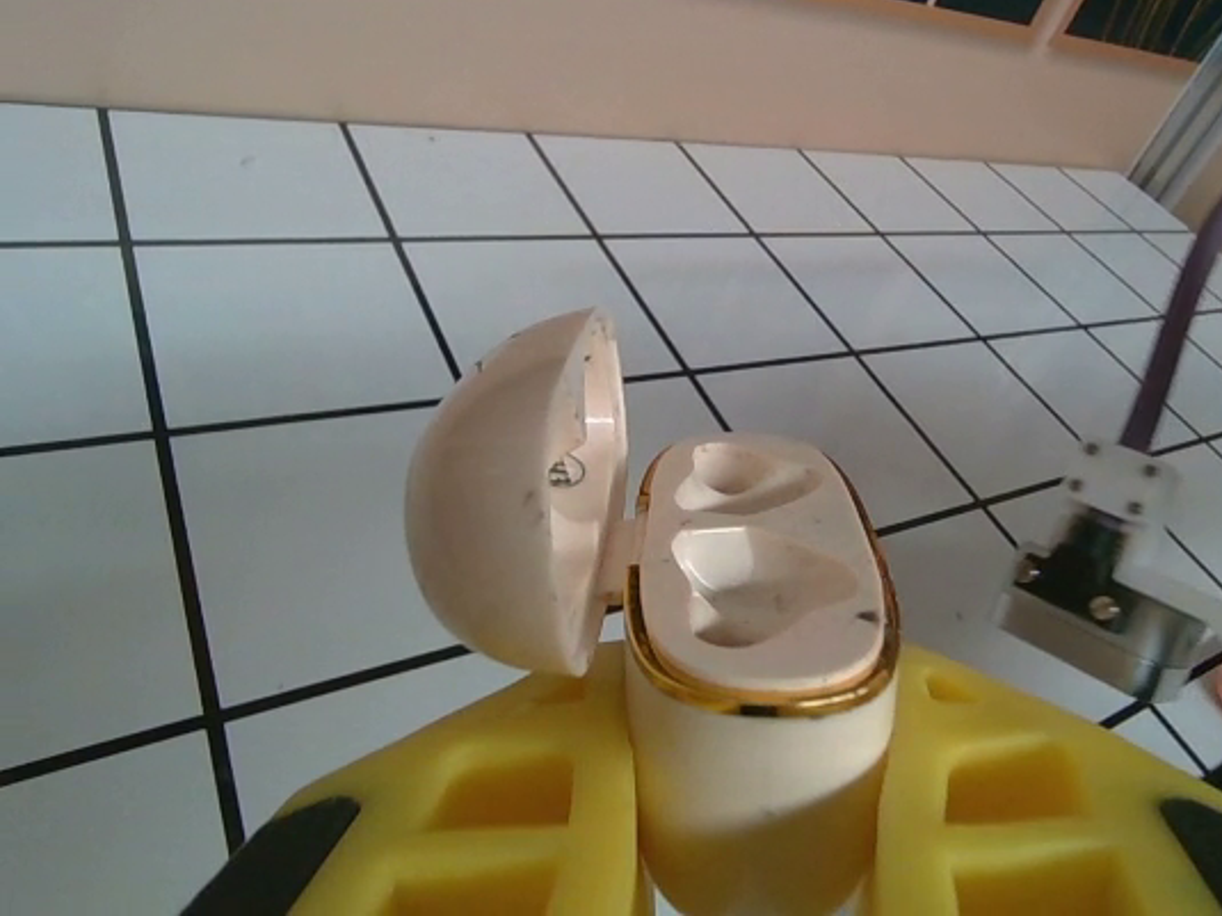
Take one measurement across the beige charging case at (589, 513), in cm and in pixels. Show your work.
True span ~ 3.9 cm
Edge pixels: (436, 417), (871, 691)
Apparent span = sqrt((871 - 436)**2 + (691 - 417)**2) = 514 px
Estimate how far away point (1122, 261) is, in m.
0.683
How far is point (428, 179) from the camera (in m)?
0.439
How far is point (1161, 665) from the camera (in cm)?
20.0
